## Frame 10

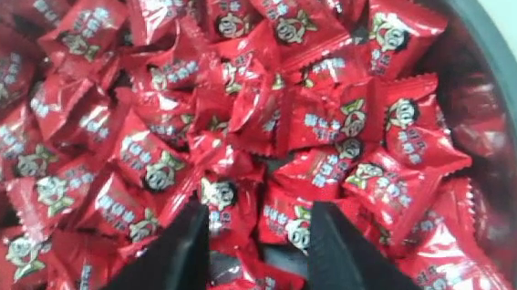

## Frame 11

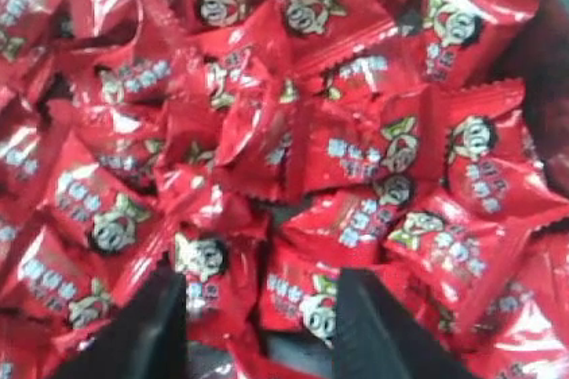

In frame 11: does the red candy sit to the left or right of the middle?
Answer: Right.
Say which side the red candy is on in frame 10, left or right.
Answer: Right.
